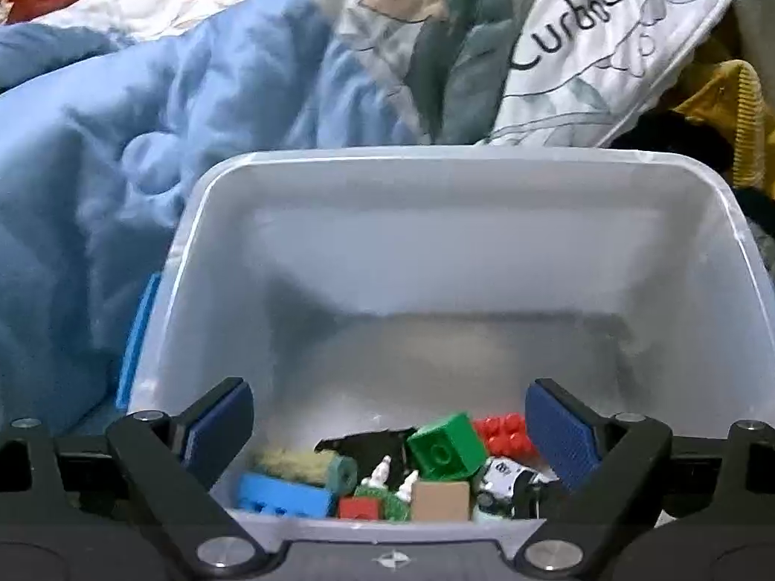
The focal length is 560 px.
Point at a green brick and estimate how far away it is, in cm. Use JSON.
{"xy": [442, 446], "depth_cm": 27.9}
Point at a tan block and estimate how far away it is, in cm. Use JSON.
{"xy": [441, 501], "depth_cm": 25.9}
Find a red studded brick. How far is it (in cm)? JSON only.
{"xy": [504, 431], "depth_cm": 31.0}
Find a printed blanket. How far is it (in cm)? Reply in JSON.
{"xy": [575, 31], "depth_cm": 37.4}
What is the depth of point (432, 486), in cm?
26.5
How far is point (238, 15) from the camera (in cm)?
33.0
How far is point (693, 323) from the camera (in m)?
0.265
